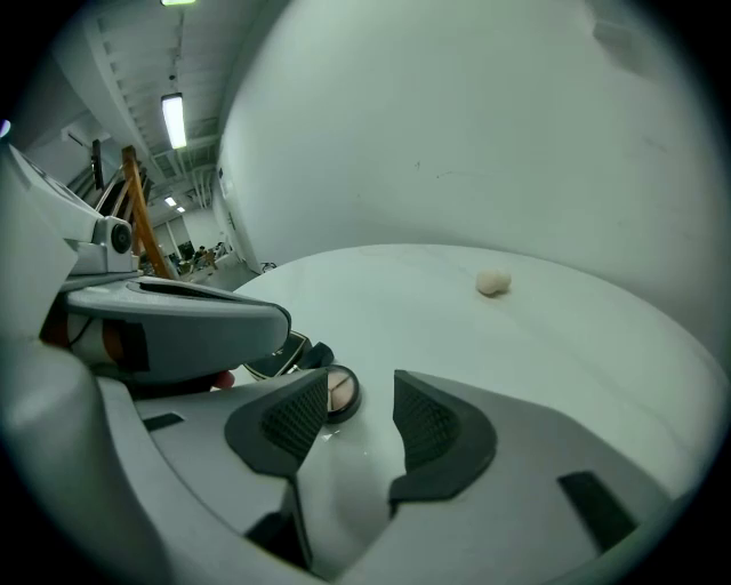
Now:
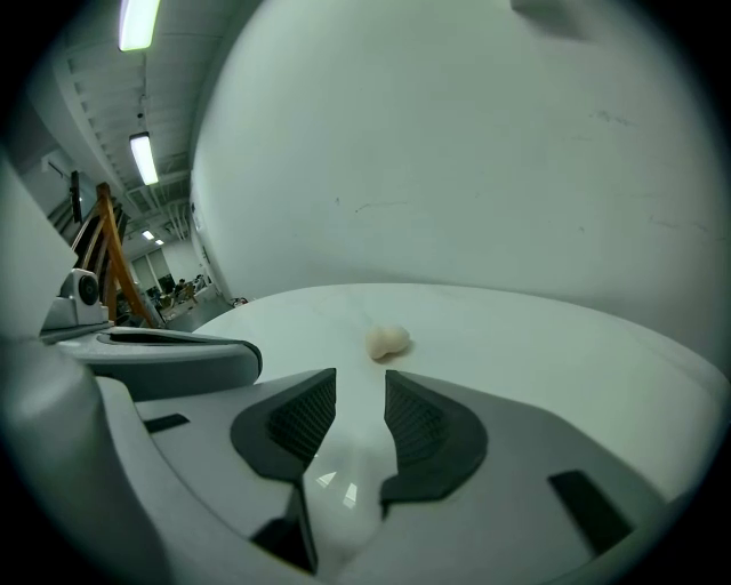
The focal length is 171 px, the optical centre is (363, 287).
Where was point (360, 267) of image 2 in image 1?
[429, 231]
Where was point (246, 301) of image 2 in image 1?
[275, 265]
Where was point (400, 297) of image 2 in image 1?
[478, 256]
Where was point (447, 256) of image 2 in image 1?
[515, 227]
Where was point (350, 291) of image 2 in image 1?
[426, 249]
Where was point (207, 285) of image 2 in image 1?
[228, 252]
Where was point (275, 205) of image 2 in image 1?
[336, 165]
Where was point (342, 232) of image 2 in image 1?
[415, 196]
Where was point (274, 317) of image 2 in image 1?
[356, 265]
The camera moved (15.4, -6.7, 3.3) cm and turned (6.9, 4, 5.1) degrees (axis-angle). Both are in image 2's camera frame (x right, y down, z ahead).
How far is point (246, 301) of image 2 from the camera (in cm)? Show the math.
In image 1: (275, 265)
Lens distortion: too large to triangulate
Depth ~ 149.4 cm
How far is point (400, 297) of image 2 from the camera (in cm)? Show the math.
In image 1: (478, 256)
Lens distortion: too large to triangulate
Depth ~ 32.9 cm
